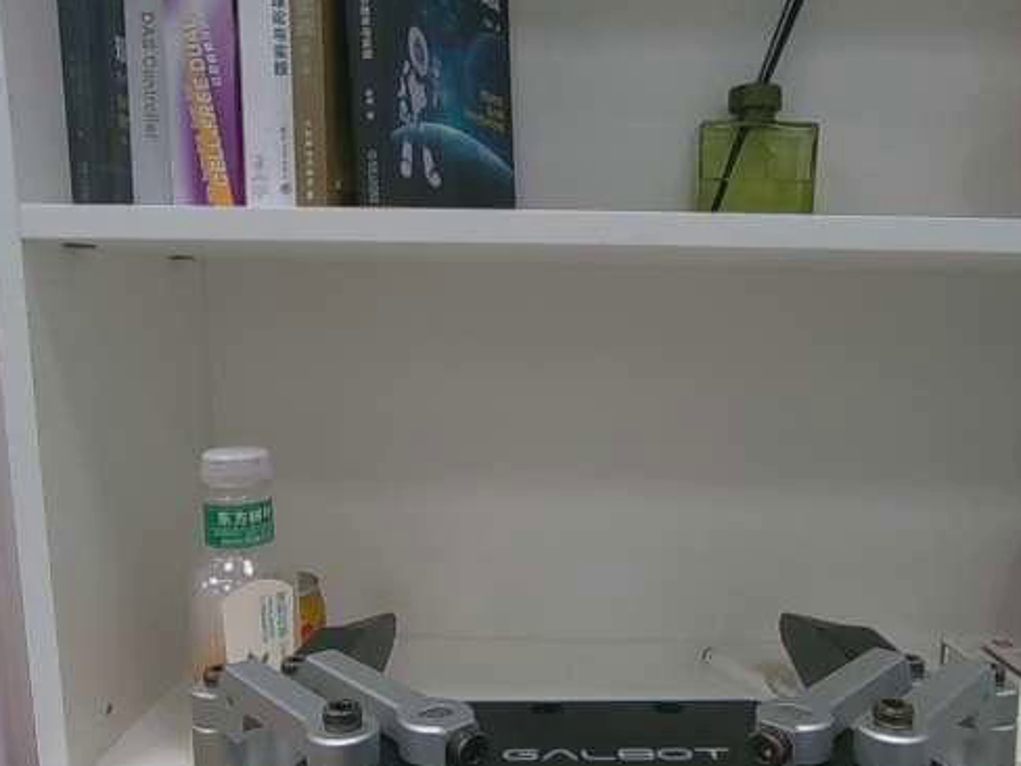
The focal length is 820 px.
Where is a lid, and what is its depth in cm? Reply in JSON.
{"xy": [231, 465], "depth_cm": 47.4}
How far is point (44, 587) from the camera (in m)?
0.460
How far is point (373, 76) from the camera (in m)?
0.459
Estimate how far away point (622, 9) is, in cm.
62.1
